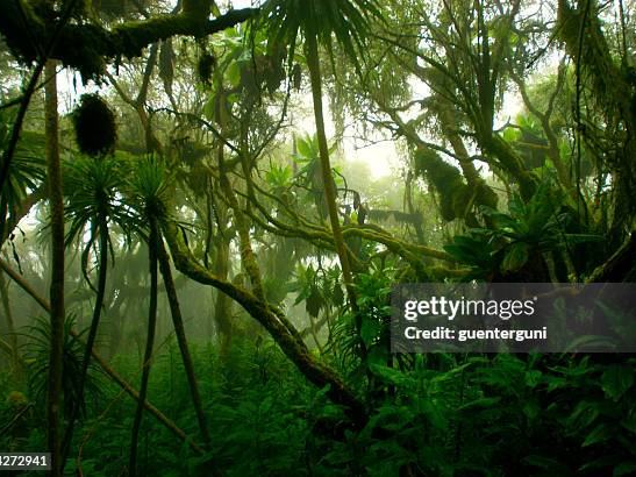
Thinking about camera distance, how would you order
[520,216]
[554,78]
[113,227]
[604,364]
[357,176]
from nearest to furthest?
[604,364]
[520,216]
[554,78]
[113,227]
[357,176]

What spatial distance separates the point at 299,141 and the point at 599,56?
5163mm

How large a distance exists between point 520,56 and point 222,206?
551 cm

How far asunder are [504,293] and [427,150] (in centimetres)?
376

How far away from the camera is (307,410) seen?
108 inches

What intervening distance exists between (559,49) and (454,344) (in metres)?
3.42

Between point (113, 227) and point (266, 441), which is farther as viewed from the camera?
point (113, 227)

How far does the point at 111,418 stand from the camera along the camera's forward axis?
4.11m

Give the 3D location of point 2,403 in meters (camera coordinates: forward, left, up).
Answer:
(4.88, 3.35, -1.75)

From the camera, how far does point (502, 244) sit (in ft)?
10.3

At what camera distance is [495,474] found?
2212 millimetres

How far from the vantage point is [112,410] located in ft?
15.2

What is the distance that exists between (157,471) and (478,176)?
14.4 feet

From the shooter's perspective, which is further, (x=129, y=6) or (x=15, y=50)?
(x=129, y=6)

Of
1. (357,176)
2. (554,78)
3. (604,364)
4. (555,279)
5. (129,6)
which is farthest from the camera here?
(357,176)

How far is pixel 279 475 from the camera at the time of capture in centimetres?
271

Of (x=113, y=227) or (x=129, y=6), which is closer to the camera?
(x=129, y=6)

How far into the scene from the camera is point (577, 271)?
2.83m

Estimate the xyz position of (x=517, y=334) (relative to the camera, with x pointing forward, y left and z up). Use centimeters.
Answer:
(264, -118, -56)

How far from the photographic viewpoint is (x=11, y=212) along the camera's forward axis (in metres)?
3.09

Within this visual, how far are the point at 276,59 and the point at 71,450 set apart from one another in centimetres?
403

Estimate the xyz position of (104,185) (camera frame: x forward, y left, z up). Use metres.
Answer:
(2.67, 1.25, 0.31)

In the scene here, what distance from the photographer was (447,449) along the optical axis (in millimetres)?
2292
